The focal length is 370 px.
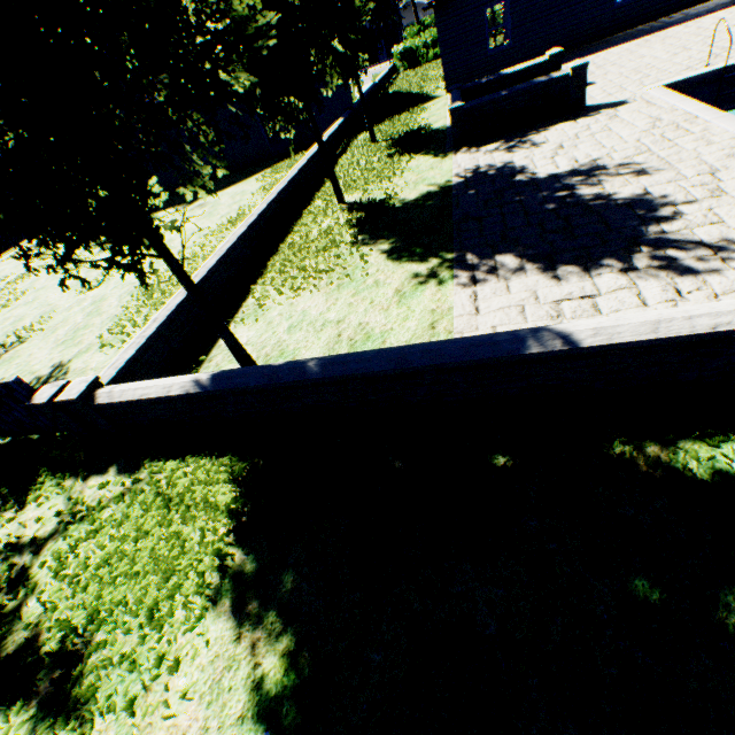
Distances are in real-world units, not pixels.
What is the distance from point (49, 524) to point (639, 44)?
2157 centimetres

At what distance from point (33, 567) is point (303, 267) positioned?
6.56m

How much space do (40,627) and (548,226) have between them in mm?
8568

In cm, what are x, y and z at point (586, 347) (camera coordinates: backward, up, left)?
(-319, 17, -190)

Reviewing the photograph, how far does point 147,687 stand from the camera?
305cm

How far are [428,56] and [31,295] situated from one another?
35.3 m

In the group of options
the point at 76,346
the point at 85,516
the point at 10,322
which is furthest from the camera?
the point at 10,322

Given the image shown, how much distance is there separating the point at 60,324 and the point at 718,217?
15197mm

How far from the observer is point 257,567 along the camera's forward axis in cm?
350

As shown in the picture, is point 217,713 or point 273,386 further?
point 273,386

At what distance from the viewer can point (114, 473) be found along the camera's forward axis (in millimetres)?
5172

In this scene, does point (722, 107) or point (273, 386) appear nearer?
point (273, 386)

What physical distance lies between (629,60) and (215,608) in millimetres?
18344

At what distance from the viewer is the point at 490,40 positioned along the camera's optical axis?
28172 millimetres

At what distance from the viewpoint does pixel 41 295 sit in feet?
47.1

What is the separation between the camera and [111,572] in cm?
395

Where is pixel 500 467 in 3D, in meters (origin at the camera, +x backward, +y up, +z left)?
(-3.40, -0.93, -1.23)

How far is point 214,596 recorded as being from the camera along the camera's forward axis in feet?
11.2

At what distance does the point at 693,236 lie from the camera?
4949mm

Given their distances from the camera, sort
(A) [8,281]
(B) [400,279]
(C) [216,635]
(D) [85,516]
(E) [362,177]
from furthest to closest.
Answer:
(A) [8,281] → (E) [362,177] → (B) [400,279] → (D) [85,516] → (C) [216,635]

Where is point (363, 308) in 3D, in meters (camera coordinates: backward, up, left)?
(-6.26, 1.01, 0.07)

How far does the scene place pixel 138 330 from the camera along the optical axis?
28.6 feet

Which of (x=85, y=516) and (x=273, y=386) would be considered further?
(x=85, y=516)
